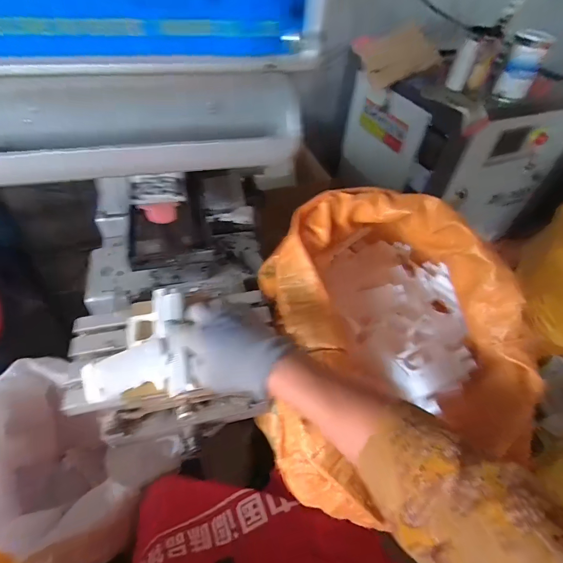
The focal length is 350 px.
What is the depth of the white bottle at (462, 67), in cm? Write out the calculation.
Edges: (473, 38), (452, 90)
Physical size ≈ 16.4 cm
Size in the image = √((473 - 452)² + (90 - 38)²) = 56 px
Depth = focal length × physical size / size in the image = 350 × 16.4 / 56 = 102.5 cm
